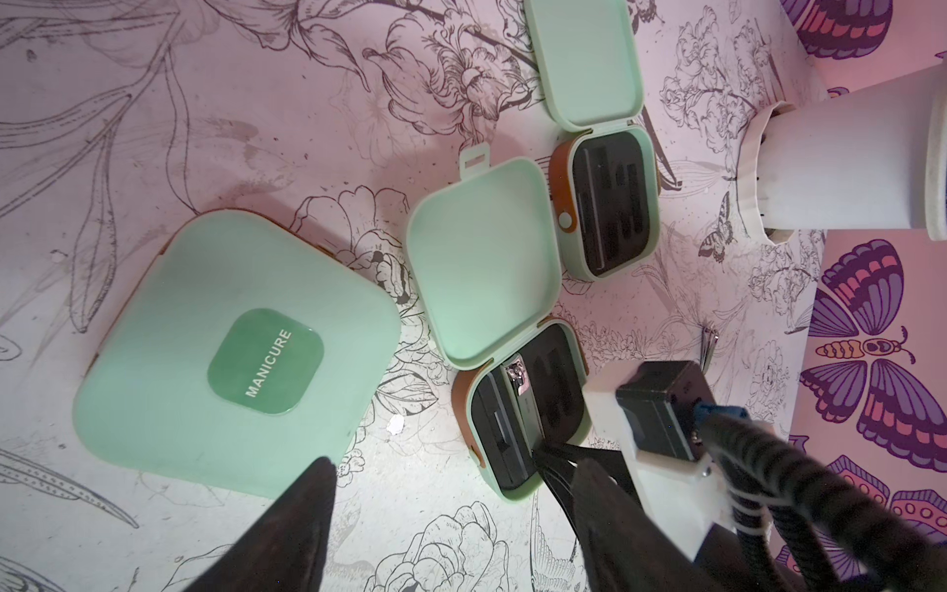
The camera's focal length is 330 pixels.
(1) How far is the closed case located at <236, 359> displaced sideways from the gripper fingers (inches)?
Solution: 3.7 inches to the left.
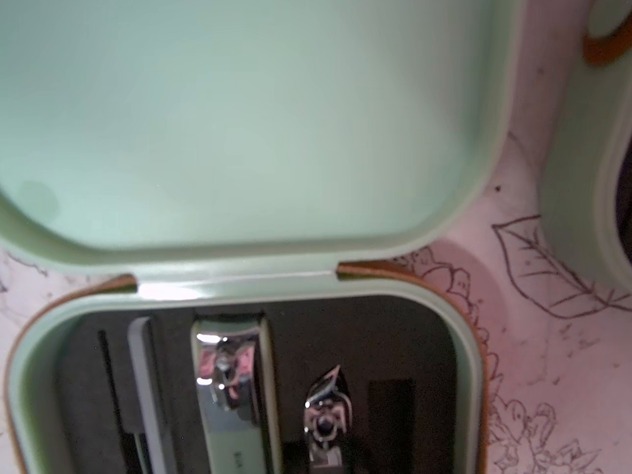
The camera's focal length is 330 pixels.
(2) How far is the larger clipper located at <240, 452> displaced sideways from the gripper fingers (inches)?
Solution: 0.9 inches to the left.
